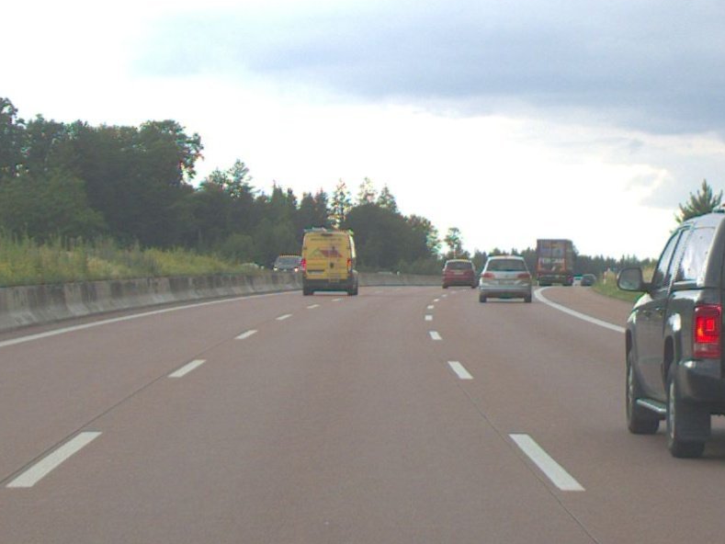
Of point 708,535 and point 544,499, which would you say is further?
point 544,499

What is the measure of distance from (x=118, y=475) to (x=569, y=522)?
4027 mm

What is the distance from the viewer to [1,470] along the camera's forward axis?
21.2m

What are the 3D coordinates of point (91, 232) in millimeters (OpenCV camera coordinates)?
(-6794, -981, 78880)

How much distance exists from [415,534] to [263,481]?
11.9ft

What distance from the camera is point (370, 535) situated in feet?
54.6

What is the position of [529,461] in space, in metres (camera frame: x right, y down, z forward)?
(1.18, 1.33, 22.27)

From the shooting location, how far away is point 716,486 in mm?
20057

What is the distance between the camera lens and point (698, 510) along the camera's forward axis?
18.5m

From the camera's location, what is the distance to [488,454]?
908 inches

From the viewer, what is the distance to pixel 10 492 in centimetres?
1935

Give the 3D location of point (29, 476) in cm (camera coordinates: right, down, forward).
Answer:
(-215, 131, 2033)

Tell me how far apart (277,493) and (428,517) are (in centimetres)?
184

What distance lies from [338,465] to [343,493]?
2460 millimetres

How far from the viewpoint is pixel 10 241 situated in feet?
199

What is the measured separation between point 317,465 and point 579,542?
5.67 metres

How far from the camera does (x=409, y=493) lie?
762 inches

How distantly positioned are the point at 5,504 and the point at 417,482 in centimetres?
303

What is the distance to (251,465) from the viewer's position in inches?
855
